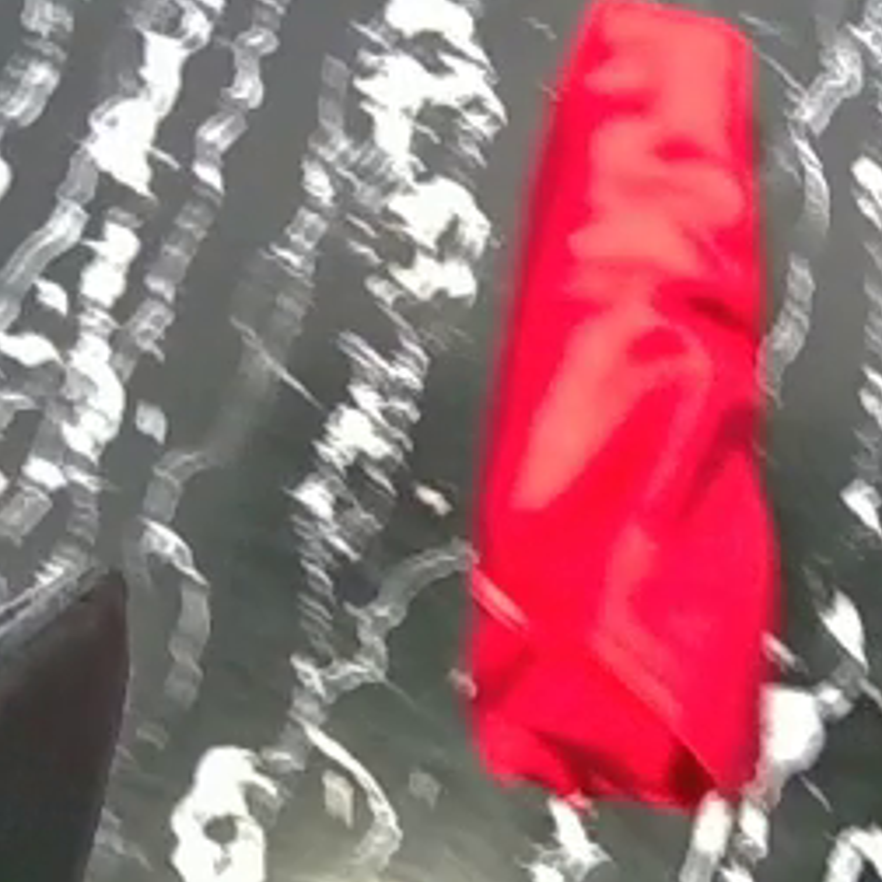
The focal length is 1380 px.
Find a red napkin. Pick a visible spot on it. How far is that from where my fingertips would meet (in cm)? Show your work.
Where the fingertips would meet: at (498, 603), depth ≈ 14.9 cm
Red napkin: at (621, 586), depth ≈ 32.0 cm
Ahead = object depth − fingertip depth = 32.0 − 14.9 = 17.1 cm
Right of the fingertips ≈ 2.7 cm
Down from the fingertips ≈ 1.8 cm
Distance = √(ahead² + right² + down²) = √(17.1² + 2.7² + 1.8²) = 17.4 cm
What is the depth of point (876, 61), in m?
0.427
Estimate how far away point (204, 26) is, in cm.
50.8
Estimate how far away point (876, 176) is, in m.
0.410
